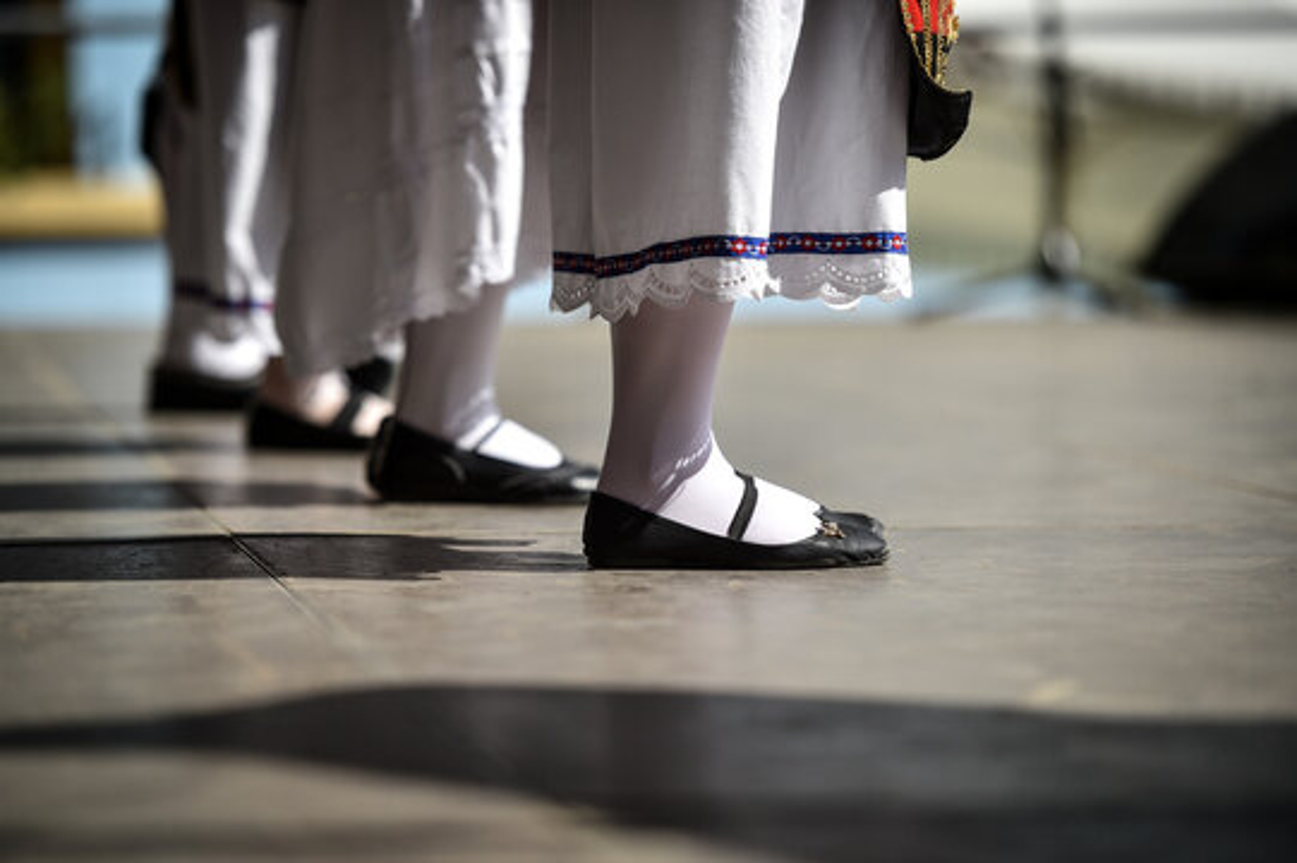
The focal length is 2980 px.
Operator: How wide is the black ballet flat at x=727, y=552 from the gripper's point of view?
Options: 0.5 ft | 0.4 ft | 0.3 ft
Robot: 0.3 ft
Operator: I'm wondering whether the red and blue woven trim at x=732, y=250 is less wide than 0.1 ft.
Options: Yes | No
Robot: Yes
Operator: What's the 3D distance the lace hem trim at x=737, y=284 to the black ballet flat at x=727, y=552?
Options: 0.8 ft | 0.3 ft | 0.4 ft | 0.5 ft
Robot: 0.8 ft
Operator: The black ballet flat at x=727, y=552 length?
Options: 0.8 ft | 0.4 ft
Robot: 0.8 ft
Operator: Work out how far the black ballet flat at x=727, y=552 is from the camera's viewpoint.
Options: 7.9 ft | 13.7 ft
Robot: 7.9 ft
